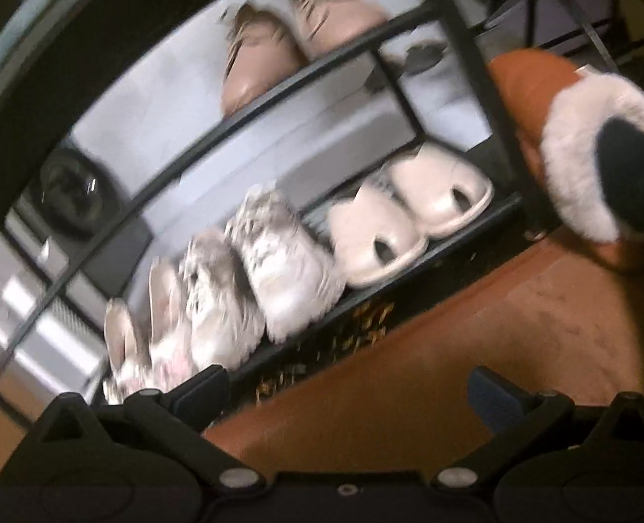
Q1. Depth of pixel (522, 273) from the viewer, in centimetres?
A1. Approx. 32.3 centimetres

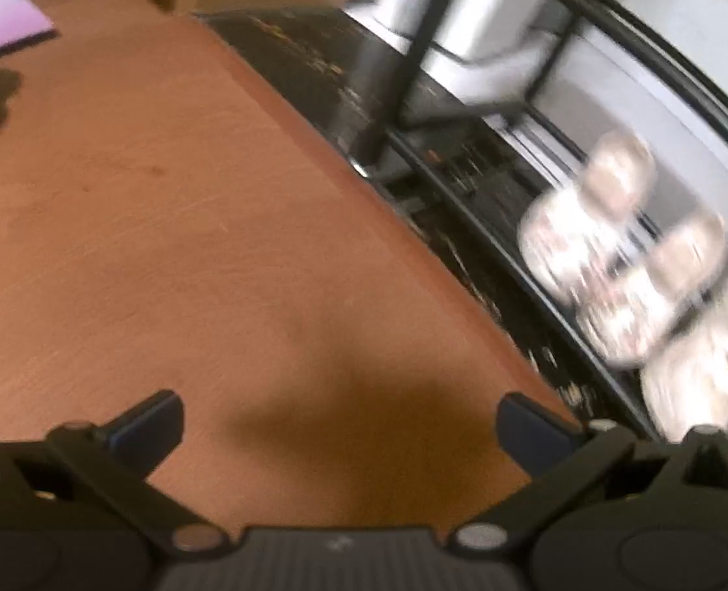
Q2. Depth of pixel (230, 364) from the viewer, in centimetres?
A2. Approx. 31.0 centimetres

